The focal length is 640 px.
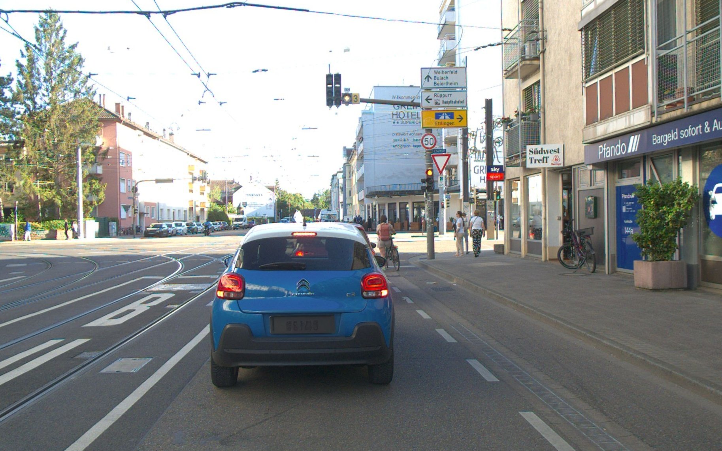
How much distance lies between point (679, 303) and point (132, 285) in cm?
1166

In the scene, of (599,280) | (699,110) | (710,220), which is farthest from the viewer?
(599,280)

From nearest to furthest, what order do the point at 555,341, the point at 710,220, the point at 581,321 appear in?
1. the point at 555,341
2. the point at 581,321
3. the point at 710,220

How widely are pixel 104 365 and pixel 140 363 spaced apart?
14.1 inches

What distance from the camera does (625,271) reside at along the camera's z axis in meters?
14.3

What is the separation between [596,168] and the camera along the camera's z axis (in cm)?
1468

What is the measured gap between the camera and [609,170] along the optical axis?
1466 cm

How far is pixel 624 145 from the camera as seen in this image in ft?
42.9

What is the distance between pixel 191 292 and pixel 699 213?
10.0 meters

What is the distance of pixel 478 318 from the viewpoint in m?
10.2

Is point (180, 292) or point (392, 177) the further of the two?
point (392, 177)

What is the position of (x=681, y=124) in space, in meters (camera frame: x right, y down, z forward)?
(5.55, -1.67, 10.93)

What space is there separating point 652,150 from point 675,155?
51cm

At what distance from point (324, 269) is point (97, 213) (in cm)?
6926

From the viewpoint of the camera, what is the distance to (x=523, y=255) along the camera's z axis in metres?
21.4

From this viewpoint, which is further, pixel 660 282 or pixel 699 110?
pixel 660 282

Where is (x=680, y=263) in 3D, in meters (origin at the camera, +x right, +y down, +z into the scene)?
(5.68, 0.65, 11.27)

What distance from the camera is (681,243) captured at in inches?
472

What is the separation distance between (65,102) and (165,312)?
55.6m

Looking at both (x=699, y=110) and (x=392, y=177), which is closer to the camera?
(x=699, y=110)

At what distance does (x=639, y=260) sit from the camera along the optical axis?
1177cm

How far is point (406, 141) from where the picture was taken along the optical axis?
74154mm

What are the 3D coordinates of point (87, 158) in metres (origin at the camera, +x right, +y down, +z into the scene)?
(-25.88, -6.01, 60.88)
